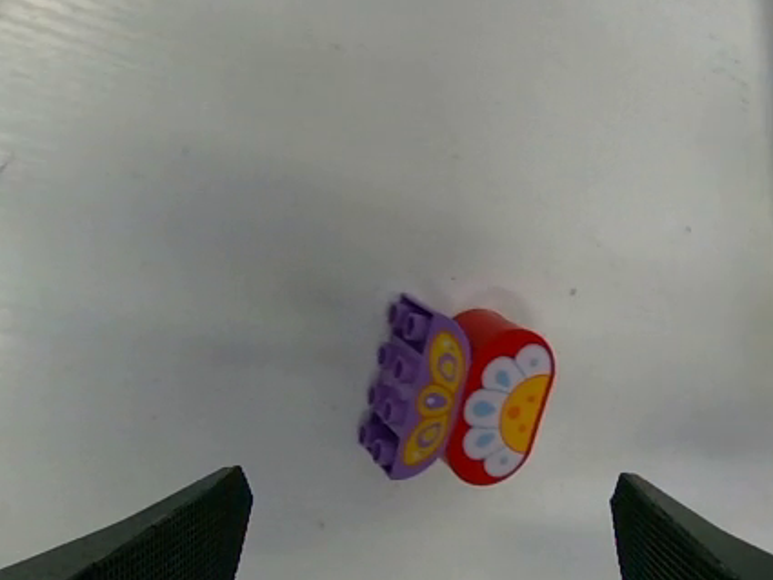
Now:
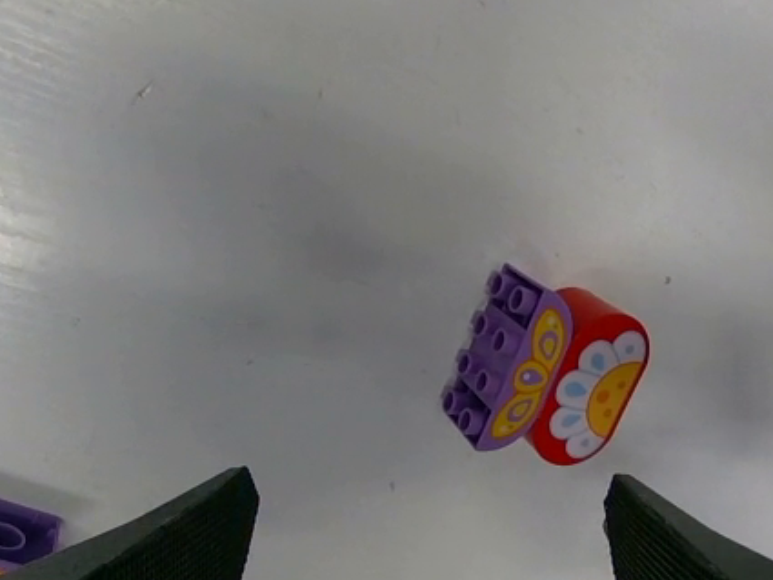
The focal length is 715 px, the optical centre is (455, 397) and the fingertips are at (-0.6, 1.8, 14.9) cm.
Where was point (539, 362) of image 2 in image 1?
[441, 385]
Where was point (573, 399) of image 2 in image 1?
[483, 418]
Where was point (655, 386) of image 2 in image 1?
[570, 397]
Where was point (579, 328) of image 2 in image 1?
[476, 347]
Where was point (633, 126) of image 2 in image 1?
[511, 147]
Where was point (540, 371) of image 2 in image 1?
[444, 393]
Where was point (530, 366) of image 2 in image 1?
[432, 390]
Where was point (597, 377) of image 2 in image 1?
[505, 393]
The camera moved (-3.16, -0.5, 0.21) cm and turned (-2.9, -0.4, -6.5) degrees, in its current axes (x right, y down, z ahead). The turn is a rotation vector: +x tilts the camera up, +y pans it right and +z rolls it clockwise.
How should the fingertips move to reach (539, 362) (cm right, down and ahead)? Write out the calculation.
Match in image 1: (441, 385)
Lens distortion: small
With the camera's turn undone = (441, 385) rotated by (2.9, 0.4, 6.5) degrees = (449, 348)
Shift in x = 449 − 539 = -90 px
Pixels from centre = 449 − 455 = -6 px
Depth = (focal length × move right − pixels from centre × move ahead) / shift = (715 × (-3.16) − (-6) × 0.21) / (-90) = (-2259.4 − (-1.26)) / (-90) = -2258.14 / (-90) = 25.1 cm
Right of the camera = (x − centre x) × depth / focal length = (539 − 455) × 25.1 / 715 = 2.9 cm
Down from the camera = (y − centre y) × depth / focal length = (362 − 397) × 25.1 / 715 = -1.2 cm
Offset = (right, down, depth) − fingertips = (2.9, -1.2, 25.1) − (-0.6, 1.8, 14.9) = (3.5, -3.0, 10.2) cm
Would closing now pinch that exact spot? no
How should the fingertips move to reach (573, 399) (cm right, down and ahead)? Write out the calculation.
Match in image 1: (483, 418)
Lens distortion: small
With the camera's turn undone = (483, 418) rotated by (2.9, 0.4, 6.5) degrees = (487, 385)
Shift in x = 487 − 573 = -86 px
Pixels from centre = 487 − 455 = 32 px
Depth = (focal length × move right − pixels from centre × move ahead) / shift = (715 × (-3.16) − 32 × 0.21) / (-86) = (-2259.4 − 6.72) / (-86) = -2266.12 / (-86) = 26.4 cm
Right of the camera = (x − centre x) × depth / focal length = (573 − 455) × 26.4 / 715 = 4.4 cm
Down from the camera = (y − centre y) × depth / focal length = (399 − 397) × 26.4 / 715 = 0.1 cm
Offset = (right, down, depth) − fingertips = (4.4, 0.1, 26.4) − (-0.6, 1.8, 14.9) = (5.0, -1.7, 11.5) cm
Would closing now pinch that exact spot? no
